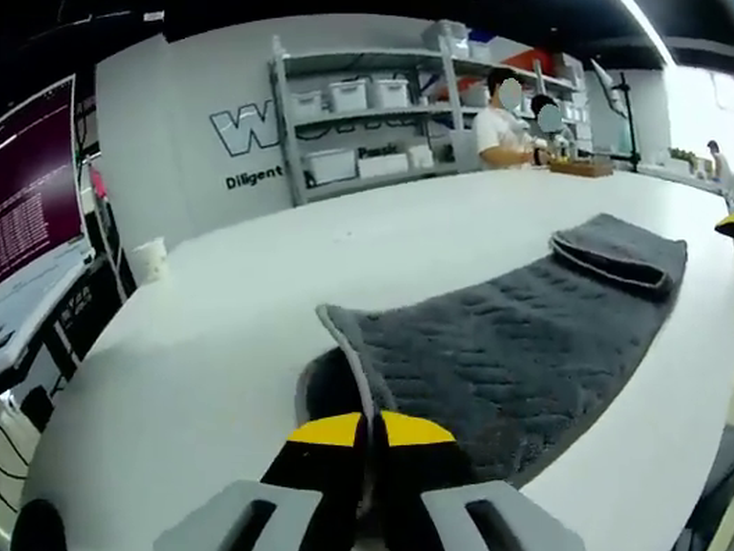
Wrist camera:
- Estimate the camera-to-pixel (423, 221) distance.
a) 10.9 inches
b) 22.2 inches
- b)
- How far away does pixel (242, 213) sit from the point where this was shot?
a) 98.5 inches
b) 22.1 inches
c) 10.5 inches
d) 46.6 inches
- a)
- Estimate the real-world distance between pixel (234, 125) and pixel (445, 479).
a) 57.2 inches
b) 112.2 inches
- b)
